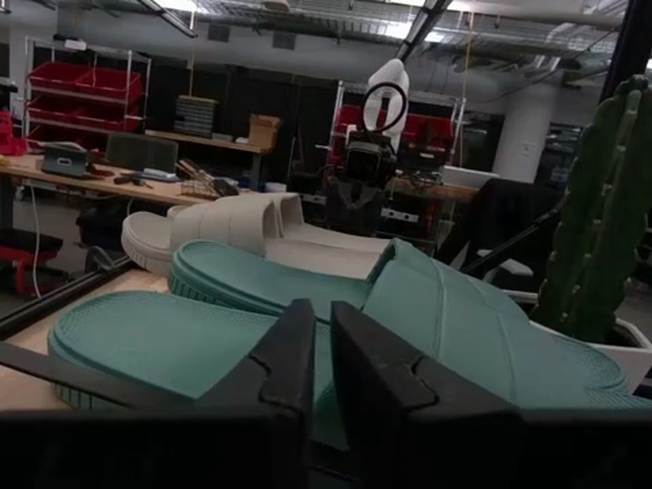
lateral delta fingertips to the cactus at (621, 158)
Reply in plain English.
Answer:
28.7 cm right, roughly.
